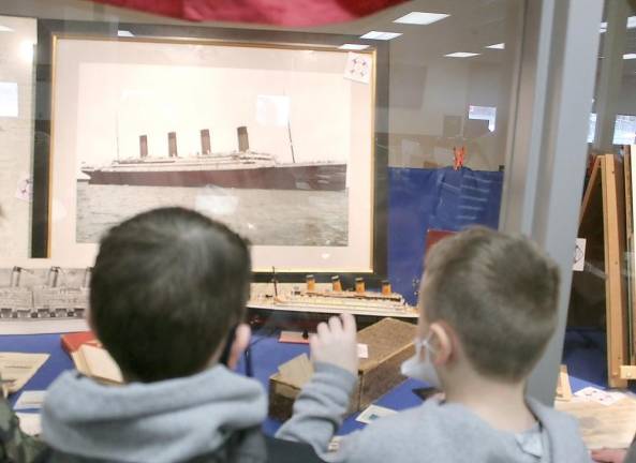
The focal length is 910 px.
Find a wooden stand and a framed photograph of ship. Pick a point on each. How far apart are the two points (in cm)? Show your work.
Wooden stand: at (609, 255), depth ≈ 196.2 cm
Framed photograph of ship: at (217, 140), depth ≈ 203.5 cm
Offset in the image plane ≈ 88.8 cm
Depth offset = 203.5 - 196.2 = 7.3 cm
Total distance = √(offset in the image plane² + depth offset²) = √(88.8² + 7.3²) = 89.1 cm
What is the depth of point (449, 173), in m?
2.117
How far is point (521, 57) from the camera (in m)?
1.744
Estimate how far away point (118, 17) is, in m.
1.986
